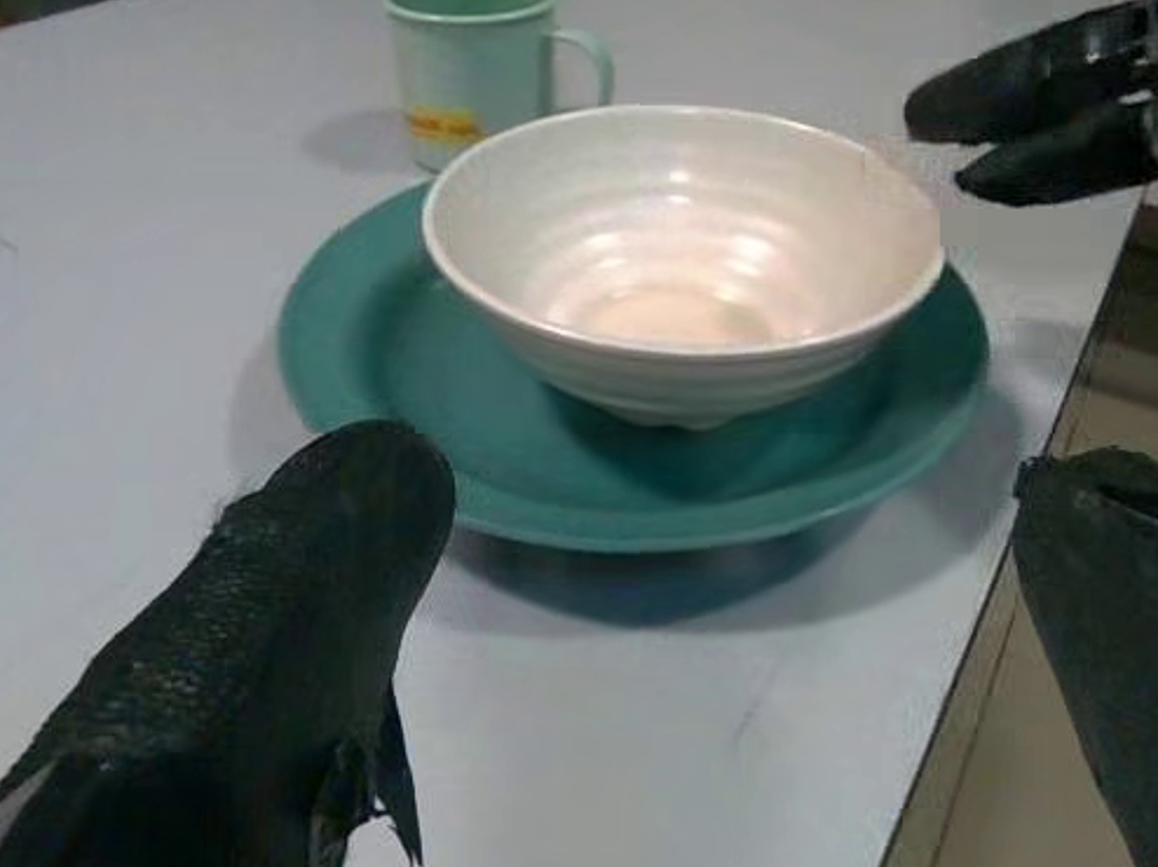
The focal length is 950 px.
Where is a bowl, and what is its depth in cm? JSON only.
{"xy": [690, 265], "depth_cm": 33.3}
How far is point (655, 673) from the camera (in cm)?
23.3
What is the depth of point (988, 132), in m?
0.273
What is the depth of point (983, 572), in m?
0.266
